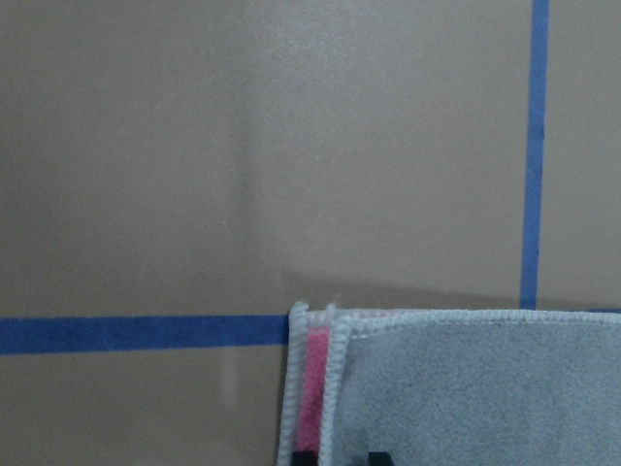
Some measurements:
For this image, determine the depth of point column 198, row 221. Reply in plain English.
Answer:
Depth: 14.2 cm.
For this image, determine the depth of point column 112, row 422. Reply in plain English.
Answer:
Depth: 13.5 cm.
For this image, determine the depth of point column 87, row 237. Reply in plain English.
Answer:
Depth: 13.1 cm.
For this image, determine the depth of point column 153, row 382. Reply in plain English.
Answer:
Depth: 13.9 cm.
